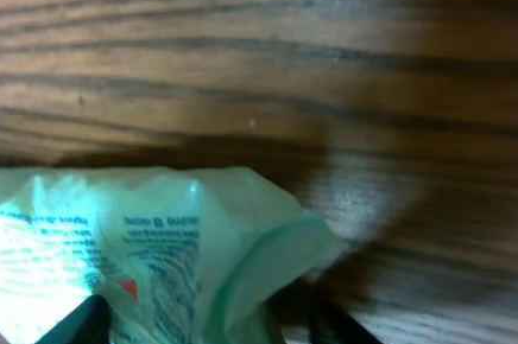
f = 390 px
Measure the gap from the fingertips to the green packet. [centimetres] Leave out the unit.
2.8
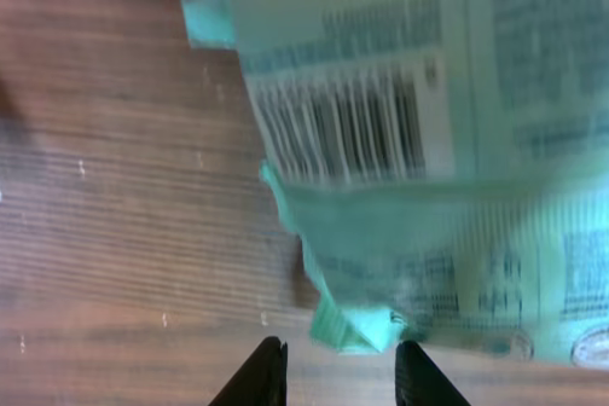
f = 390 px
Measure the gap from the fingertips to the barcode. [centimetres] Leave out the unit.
6.1
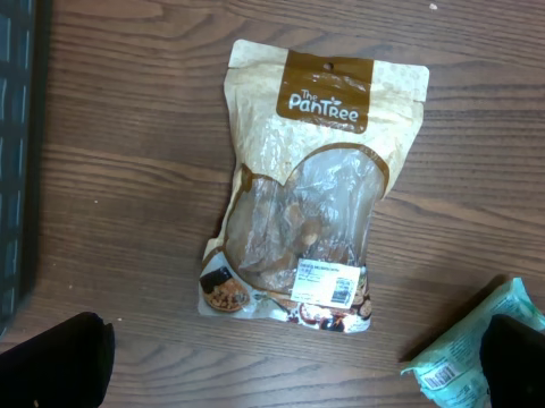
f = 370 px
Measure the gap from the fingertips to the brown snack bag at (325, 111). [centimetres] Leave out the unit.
21.3
